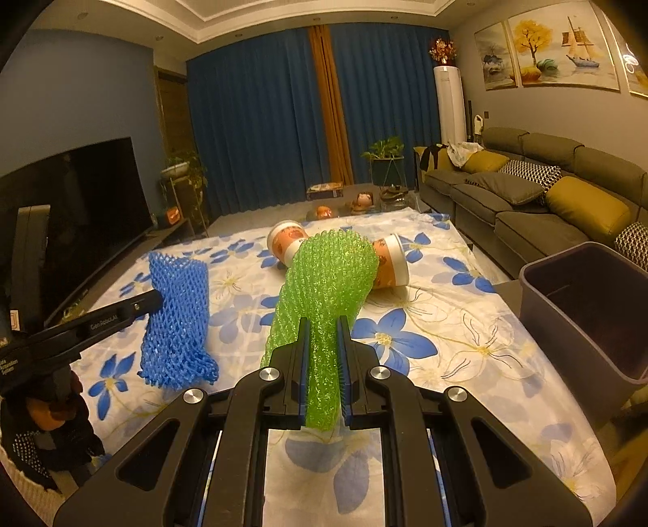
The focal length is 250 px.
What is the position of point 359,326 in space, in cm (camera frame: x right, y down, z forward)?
(4.1, 6.9, 27.3)

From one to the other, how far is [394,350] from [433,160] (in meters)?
2.59

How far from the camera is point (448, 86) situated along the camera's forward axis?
7.112ft

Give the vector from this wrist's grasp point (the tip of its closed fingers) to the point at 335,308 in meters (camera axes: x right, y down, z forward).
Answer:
(0.006, -0.013, 0.006)

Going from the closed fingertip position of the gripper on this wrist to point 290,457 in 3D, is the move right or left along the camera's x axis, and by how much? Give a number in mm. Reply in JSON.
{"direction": "left", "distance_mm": 26}

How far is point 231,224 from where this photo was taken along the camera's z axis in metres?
2.83

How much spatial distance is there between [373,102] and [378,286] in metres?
3.10

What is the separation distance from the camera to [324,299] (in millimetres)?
138

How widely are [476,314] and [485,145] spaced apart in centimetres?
276.1

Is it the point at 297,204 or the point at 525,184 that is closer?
the point at 525,184

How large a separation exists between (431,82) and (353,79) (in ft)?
3.40

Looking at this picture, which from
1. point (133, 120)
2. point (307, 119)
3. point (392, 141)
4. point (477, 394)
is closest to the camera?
point (477, 394)

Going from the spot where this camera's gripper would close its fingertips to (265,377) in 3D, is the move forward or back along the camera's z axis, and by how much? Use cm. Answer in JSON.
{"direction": "back", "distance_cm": 5.4}

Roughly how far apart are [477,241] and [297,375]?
5.976ft

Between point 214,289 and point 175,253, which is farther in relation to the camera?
point 175,253

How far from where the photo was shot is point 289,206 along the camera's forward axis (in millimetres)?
3031

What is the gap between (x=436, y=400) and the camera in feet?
0.22

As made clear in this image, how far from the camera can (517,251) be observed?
101.8 cm

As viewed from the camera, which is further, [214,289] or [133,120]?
[133,120]

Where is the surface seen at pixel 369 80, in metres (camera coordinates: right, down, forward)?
(0.569, -2.284, 2.437)

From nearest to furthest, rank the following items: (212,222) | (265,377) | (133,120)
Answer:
1. (265,377)
2. (133,120)
3. (212,222)

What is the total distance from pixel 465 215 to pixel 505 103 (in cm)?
157.3

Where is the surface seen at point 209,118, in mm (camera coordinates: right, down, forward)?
(-1483, -1902, 2612)

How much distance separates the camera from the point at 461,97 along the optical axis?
2201 millimetres

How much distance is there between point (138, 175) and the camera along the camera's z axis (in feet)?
4.93

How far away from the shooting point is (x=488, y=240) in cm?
134.5

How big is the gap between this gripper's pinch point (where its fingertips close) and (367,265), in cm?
5.7
